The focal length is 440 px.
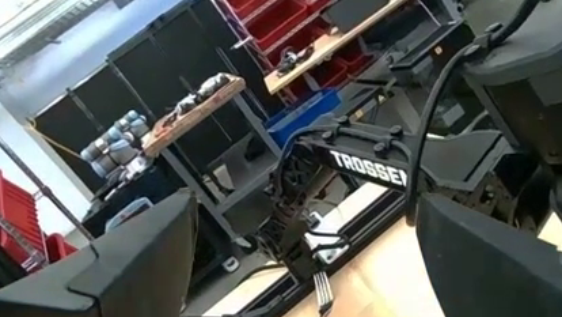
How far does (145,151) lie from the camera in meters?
2.699

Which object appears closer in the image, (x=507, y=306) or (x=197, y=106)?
(x=507, y=306)

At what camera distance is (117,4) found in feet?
13.434

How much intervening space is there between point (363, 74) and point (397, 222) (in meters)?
2.624

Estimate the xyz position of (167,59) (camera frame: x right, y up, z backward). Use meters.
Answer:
(-1.006, 0.879, -3.805)

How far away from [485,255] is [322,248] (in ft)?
2.359

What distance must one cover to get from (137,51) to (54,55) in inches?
38.24

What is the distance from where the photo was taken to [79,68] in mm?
4112

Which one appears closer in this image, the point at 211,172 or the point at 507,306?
the point at 507,306

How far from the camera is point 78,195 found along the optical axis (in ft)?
13.075

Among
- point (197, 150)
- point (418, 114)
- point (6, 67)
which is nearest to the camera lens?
point (418, 114)

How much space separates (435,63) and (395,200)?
1926mm

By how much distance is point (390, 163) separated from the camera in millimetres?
351

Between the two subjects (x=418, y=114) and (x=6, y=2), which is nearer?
(x=418, y=114)

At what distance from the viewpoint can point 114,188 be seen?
2.654m

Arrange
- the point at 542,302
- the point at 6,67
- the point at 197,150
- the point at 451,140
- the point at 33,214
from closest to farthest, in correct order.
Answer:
the point at 542,302, the point at 451,140, the point at 33,214, the point at 197,150, the point at 6,67

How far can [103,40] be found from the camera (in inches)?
161.45

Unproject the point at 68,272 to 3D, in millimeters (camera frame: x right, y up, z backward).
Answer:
(-31, -17, -64)

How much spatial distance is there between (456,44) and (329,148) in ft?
7.889

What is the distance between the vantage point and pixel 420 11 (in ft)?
10.369

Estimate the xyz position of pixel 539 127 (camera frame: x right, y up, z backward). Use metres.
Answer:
(0.138, 0.017, -0.237)

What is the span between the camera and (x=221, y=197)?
3092 millimetres

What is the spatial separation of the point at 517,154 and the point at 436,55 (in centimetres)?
242.0
